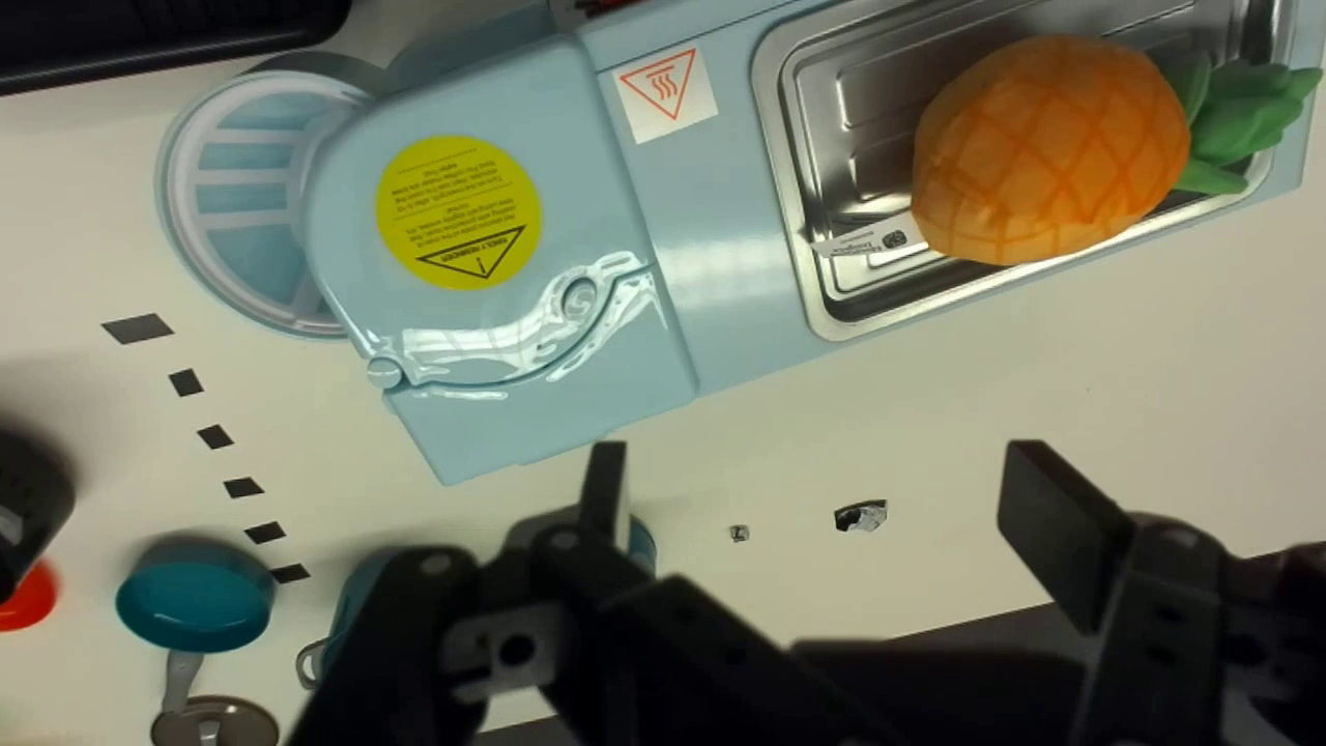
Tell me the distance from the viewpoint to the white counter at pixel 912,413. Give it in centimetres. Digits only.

66

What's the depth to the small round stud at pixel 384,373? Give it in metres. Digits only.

0.34

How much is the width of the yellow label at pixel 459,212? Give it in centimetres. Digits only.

6

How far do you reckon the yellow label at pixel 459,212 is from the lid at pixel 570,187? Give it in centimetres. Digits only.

5

